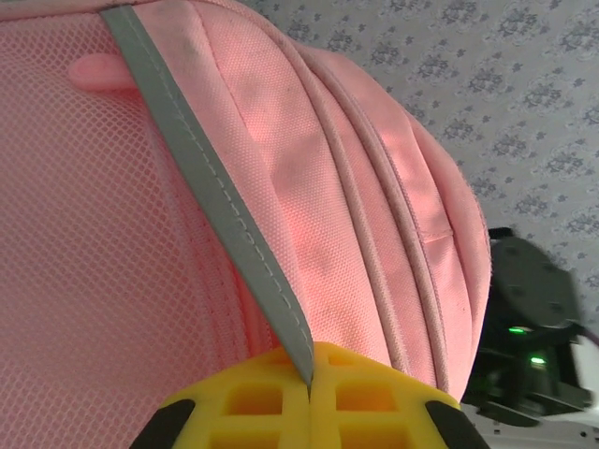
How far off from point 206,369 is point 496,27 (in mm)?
647

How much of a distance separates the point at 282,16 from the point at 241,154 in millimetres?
700

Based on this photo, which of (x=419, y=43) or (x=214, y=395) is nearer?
(x=214, y=395)

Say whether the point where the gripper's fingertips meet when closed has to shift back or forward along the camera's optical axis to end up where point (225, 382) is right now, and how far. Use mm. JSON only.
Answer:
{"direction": "back", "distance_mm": 23}

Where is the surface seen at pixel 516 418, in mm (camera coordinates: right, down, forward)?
(154, 141, 264)

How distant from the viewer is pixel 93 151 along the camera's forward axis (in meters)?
0.10

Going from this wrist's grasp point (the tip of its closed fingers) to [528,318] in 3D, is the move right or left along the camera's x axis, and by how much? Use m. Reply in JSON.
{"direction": "right", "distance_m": 0.117}

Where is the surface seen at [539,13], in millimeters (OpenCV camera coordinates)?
(338, -304, 521)

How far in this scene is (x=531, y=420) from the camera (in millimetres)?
263

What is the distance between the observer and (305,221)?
4.55 inches

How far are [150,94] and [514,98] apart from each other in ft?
2.12

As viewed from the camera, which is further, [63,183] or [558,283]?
[558,283]

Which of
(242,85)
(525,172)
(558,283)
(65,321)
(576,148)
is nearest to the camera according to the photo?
(65,321)

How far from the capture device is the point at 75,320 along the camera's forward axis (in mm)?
99

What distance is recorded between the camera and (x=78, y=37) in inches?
4.20

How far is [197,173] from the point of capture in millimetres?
77

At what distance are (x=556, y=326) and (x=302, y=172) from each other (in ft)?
0.56

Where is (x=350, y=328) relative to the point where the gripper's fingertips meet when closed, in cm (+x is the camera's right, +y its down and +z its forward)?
(1.3, -0.3, 2.2)

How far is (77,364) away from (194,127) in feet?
0.23

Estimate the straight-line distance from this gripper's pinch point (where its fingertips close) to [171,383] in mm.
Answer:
39

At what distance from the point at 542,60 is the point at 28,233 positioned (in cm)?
66.8

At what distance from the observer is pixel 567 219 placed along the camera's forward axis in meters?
0.63

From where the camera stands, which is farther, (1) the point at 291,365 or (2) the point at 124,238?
(2) the point at 124,238

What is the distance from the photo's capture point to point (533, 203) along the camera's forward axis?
639 mm

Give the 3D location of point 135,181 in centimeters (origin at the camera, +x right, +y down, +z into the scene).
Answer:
(-4.7, -1.2, 10.2)

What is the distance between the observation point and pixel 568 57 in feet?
1.73

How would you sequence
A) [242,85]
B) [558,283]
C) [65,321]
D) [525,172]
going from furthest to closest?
[525,172] > [558,283] > [242,85] > [65,321]
